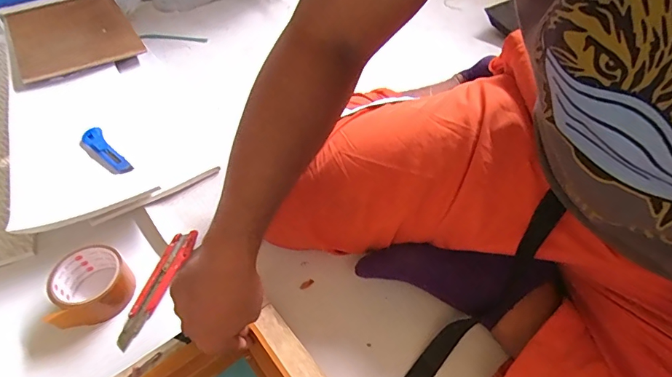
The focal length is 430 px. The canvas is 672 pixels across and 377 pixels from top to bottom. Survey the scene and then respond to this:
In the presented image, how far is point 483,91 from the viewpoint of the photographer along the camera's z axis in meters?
0.497

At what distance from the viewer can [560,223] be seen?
0.440 metres

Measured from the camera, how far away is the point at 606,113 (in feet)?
0.970

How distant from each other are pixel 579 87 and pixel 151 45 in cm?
84.7

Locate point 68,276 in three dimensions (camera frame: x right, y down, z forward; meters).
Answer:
(-0.346, 0.114, 0.551)

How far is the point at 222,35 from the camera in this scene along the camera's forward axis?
0.962 metres

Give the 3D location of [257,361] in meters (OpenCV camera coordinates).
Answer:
(-0.093, 0.204, 0.503)

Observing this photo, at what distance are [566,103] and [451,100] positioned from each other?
0.185 meters

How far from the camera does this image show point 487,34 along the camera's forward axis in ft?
3.023

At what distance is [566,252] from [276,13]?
83.5cm

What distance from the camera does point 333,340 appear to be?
1.713ft

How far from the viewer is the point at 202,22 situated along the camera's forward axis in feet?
3.252

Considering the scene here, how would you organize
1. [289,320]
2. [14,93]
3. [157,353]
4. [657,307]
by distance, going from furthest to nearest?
[14,93] → [289,320] → [157,353] → [657,307]

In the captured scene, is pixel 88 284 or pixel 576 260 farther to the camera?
pixel 88 284

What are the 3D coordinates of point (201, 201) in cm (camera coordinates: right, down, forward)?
(-20.6, 2.0, 65.3)

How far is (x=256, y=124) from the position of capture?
0.394 m

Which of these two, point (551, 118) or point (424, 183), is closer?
point (551, 118)

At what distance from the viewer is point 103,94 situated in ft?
2.625

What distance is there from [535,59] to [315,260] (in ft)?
1.236

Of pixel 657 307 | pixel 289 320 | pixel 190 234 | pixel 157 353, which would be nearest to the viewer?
pixel 657 307

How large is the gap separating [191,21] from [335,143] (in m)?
0.688

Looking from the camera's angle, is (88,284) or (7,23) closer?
(88,284)

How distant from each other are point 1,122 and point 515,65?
0.862m
